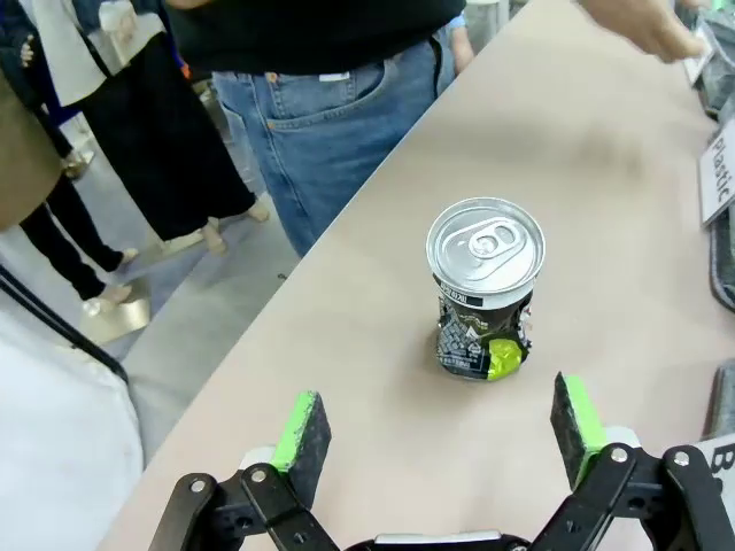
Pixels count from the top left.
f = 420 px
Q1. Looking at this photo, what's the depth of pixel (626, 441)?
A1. 0.089m

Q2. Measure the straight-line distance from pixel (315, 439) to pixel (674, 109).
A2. 0.586m

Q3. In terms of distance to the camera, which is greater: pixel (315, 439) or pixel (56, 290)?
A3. pixel (56, 290)

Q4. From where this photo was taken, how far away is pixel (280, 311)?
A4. 0.332m

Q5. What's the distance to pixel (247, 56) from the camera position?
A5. 0.376m

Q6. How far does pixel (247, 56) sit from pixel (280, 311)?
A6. 0.268m

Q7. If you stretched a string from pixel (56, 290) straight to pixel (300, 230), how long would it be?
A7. 1.877m

